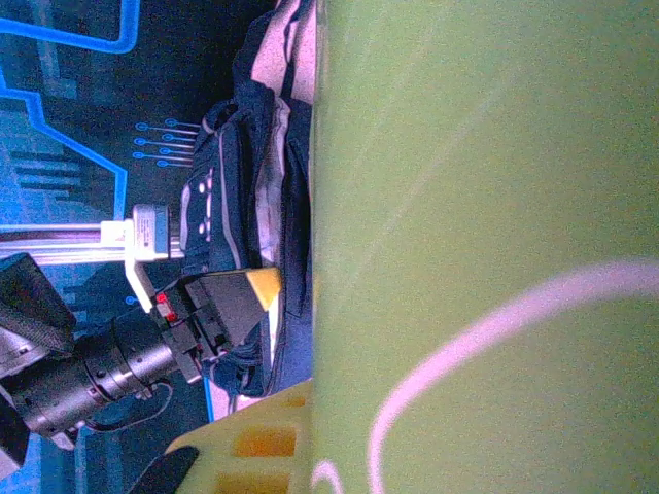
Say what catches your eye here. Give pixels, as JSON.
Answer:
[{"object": "book", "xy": [484, 237]}]

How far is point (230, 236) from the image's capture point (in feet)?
1.365

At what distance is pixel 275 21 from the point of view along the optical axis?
1.336 ft

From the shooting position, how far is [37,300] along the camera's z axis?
0.859 feet

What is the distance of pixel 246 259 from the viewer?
397mm

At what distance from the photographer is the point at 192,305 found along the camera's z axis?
0.302 metres

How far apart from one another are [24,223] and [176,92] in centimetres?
45.5

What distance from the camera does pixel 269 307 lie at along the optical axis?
320 mm

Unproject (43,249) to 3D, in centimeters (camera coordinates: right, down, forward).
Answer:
(-59.1, -0.3, 82.1)

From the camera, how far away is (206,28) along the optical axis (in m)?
0.474

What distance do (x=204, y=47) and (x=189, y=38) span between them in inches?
0.82

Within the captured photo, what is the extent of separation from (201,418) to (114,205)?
0.480 m

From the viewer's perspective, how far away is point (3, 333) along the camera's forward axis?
0.820ft

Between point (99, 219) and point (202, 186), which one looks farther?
point (99, 219)

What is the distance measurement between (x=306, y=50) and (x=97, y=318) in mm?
741

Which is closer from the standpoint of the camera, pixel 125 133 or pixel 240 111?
pixel 240 111

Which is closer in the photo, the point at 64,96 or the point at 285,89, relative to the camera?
the point at 285,89

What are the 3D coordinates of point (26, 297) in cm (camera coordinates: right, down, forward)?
(-19.6, 3.0, 25.6)
